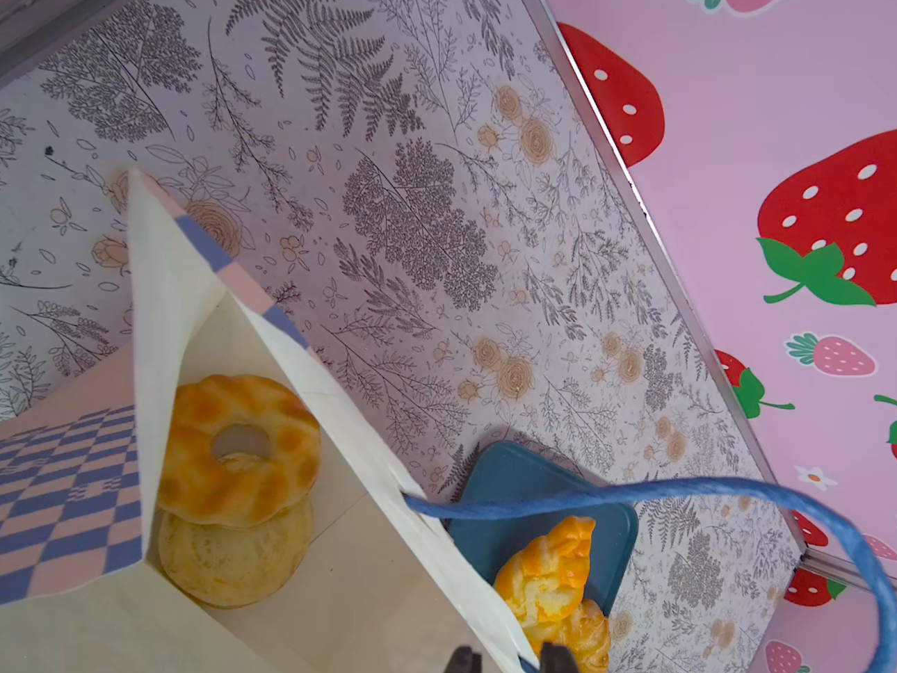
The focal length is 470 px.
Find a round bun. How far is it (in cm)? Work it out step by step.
Pixel: (206, 493)
Endpoints: (229, 527), (257, 376)
Span in pixels = sqrt((257 - 229)**2 + (527 - 376)**2) = 154 px
True span ~ 9.6 cm
Depth = focal length * true span / span in pixels = 470 * 9.6 / 154 = 29.3 cm
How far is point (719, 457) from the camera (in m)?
0.676
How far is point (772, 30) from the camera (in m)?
0.364
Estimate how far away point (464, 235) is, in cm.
42.3
